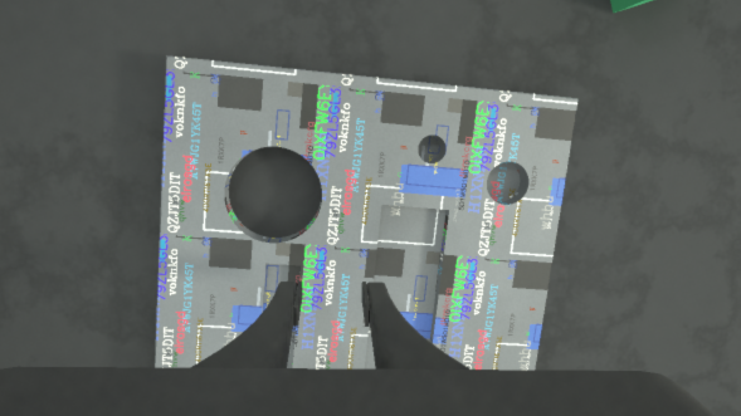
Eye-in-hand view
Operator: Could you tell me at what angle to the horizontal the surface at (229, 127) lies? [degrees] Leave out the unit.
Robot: 0
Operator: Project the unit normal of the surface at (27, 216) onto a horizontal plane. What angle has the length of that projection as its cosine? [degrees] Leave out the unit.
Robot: 90
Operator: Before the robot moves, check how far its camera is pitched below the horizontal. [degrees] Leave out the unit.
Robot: 79
